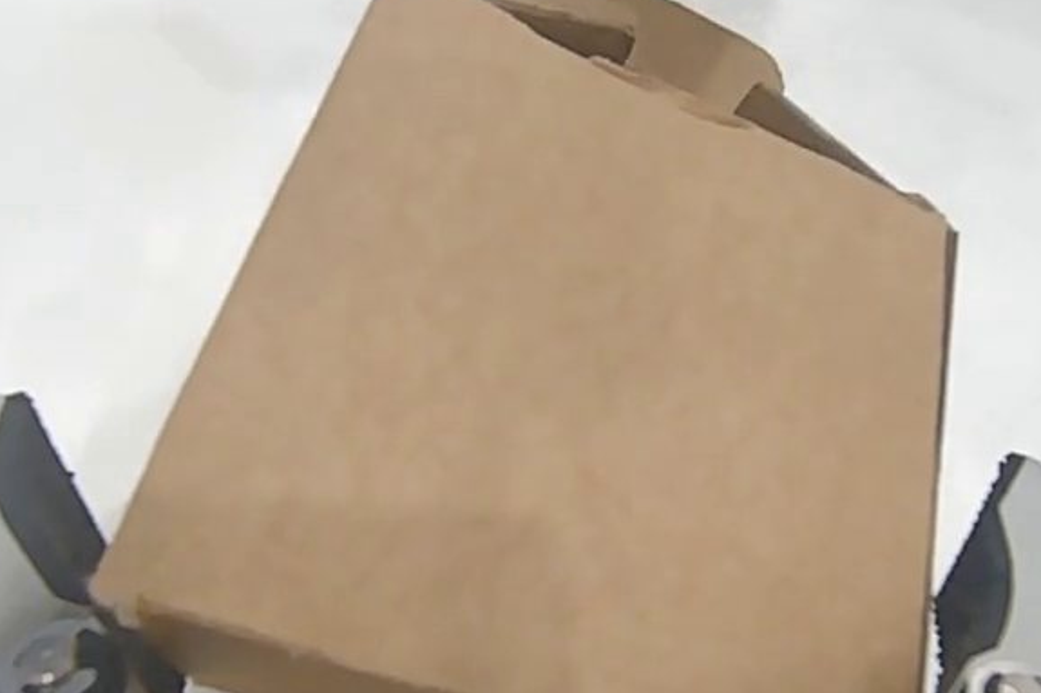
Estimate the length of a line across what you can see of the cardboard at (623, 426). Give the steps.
Physical size ~ 8.2 cm
Opposite edges: (248, 255), (929, 565)
Apparent size = sqrt((929 - 248)**2 + (565 - 255)**2) = 748 px
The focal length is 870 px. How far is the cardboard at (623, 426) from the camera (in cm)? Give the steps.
Depth = focal length * physical size / apparent size = 870 * 8.2 / 748 = 9.5 cm
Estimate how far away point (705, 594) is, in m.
0.088
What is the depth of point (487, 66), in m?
0.105
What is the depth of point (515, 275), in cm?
9.6
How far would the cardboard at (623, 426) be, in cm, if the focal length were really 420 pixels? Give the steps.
Depth = focal length * physical size / apparent size = 420 * 8.2 / 748 = 4.6 cm
